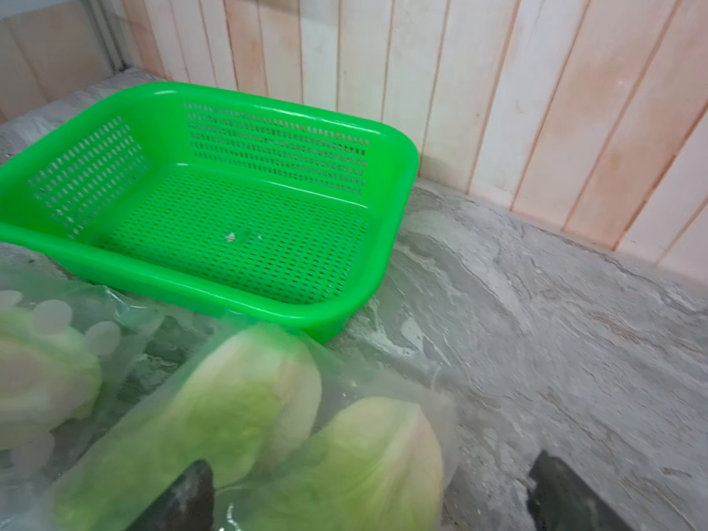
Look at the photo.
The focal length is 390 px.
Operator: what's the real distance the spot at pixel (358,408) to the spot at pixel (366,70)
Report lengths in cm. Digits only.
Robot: 43.6
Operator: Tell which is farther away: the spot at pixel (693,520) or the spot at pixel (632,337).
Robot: spot at pixel (632,337)
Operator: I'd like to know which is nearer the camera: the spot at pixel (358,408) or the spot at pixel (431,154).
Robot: spot at pixel (358,408)
